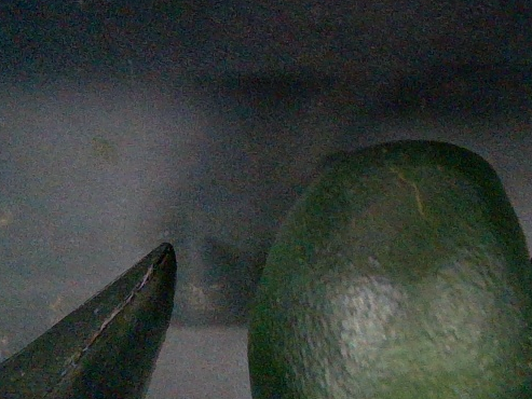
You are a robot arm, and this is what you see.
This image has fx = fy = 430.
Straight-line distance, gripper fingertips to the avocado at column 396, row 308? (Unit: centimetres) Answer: ~3.7 cm
